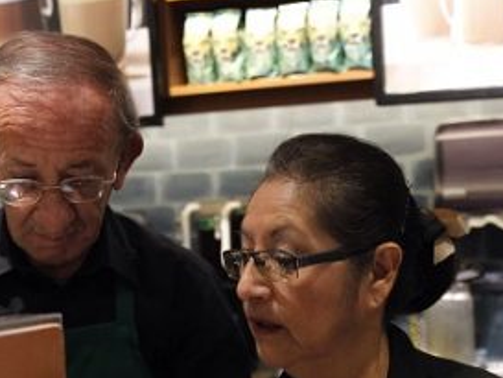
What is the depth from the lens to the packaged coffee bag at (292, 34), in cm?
313.5
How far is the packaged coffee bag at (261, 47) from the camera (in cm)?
317.0
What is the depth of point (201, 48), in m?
3.225
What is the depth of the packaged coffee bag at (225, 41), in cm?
319.3
